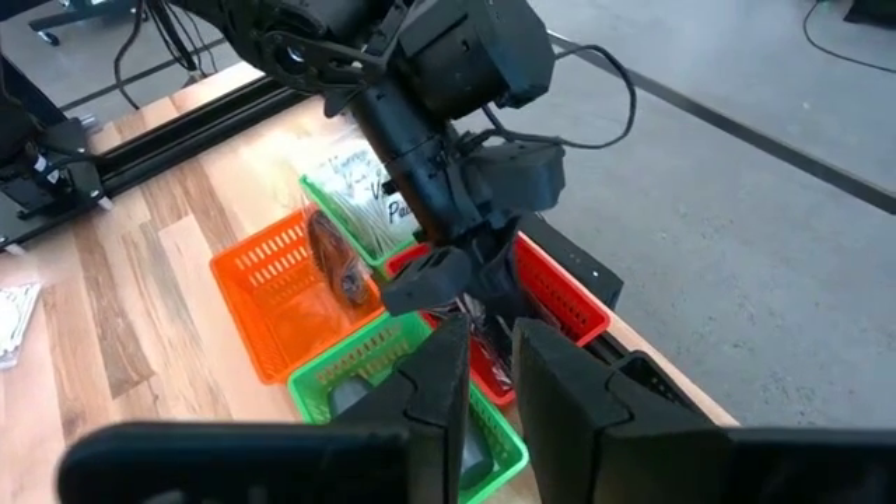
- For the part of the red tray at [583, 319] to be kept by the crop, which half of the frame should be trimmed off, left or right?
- Left
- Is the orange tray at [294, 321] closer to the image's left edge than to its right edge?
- Yes
